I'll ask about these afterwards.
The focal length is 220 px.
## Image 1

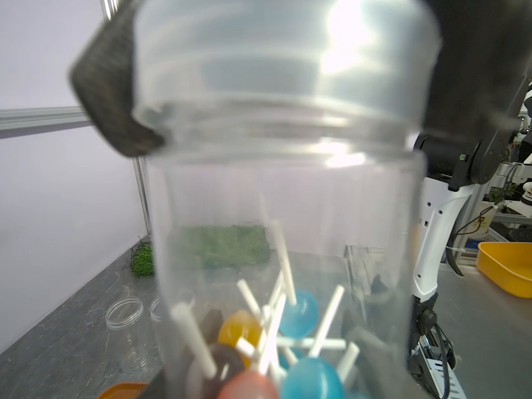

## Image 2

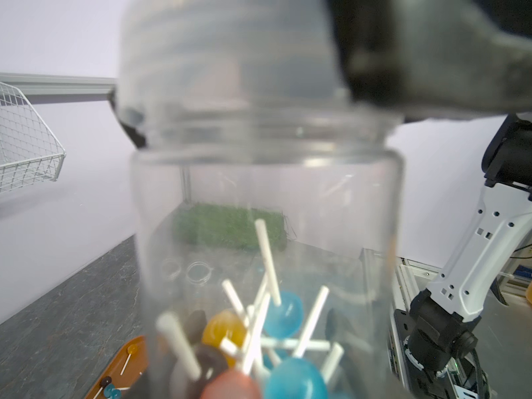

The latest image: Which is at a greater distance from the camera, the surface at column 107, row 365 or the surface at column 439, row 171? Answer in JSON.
{"result": "surface at column 439, row 171"}
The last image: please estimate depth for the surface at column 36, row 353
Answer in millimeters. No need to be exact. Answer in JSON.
{"result_mm": 373}
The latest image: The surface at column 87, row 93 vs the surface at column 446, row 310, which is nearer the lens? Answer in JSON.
{"result": "surface at column 446, row 310"}
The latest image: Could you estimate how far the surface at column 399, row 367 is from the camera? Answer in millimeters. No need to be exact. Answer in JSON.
{"result_mm": 429}
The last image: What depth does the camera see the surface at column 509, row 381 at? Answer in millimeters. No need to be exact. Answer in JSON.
{"result_mm": 428}
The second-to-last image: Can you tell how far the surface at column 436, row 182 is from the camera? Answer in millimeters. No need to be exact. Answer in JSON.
{"result_mm": 298}
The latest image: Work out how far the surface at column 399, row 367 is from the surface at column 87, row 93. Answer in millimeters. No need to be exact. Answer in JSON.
{"result_mm": 819}
